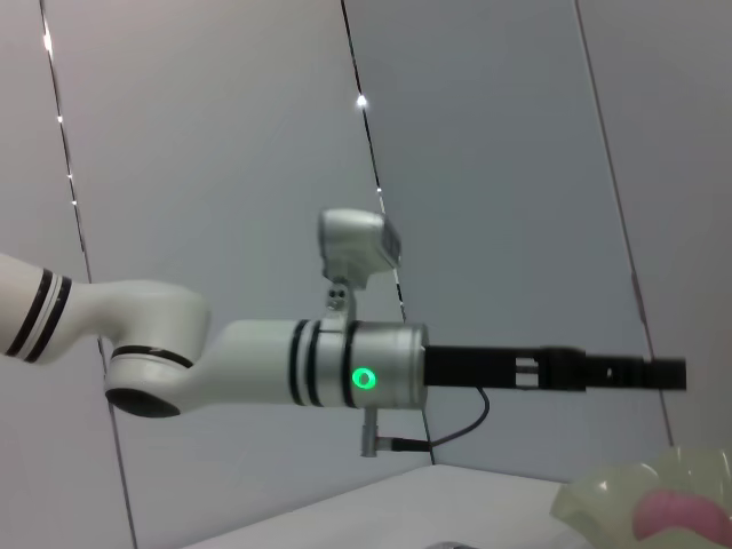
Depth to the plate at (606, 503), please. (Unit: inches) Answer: Approximately 22.1 inches.
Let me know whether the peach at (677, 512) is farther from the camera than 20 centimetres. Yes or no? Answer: Yes.
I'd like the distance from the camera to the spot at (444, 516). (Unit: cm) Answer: Approximately 72.7 centimetres.
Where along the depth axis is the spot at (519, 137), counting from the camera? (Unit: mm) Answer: Approximately 751 millimetres.
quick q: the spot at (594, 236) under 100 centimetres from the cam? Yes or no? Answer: Yes.
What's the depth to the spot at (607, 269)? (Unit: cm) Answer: Approximately 67.4 centimetres.
